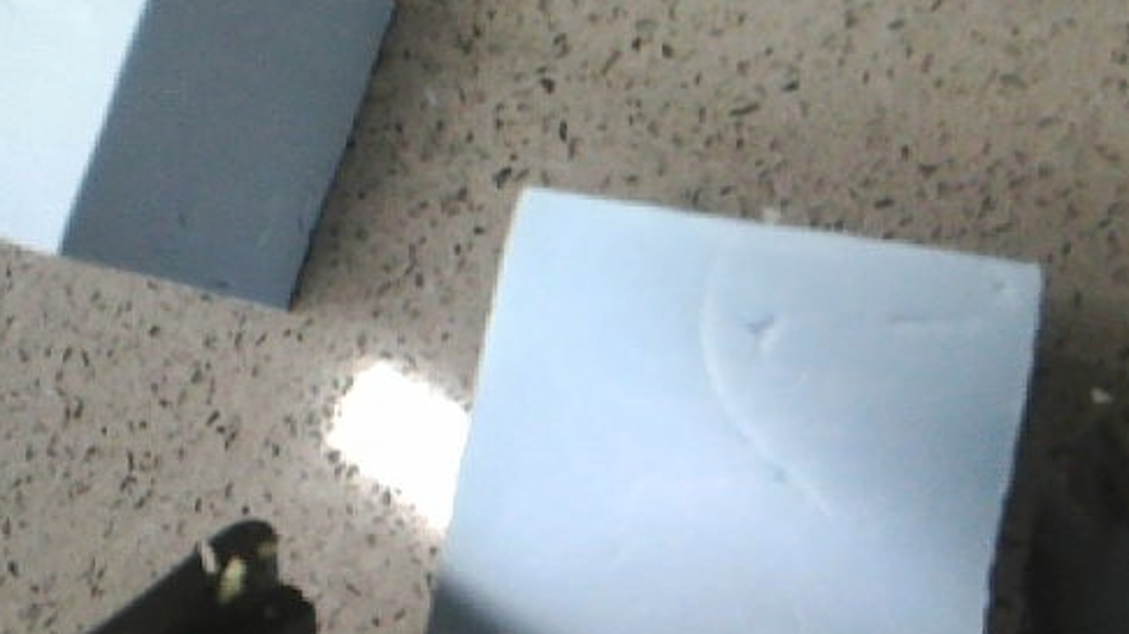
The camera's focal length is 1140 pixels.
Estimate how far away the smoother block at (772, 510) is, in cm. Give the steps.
Actual size ≈ 5.7 cm
Endpoints: (465, 453), (990, 552)
Size in pixels = sqrt((990 - 465)^2 + (552 - 453)^2) = 534 px
Distance = focal length * actual size / size in pixels = 1140 * 5.7 / 534 = 12.2 cm
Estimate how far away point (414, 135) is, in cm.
20.0
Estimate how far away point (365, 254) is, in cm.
19.8
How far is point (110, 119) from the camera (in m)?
0.15
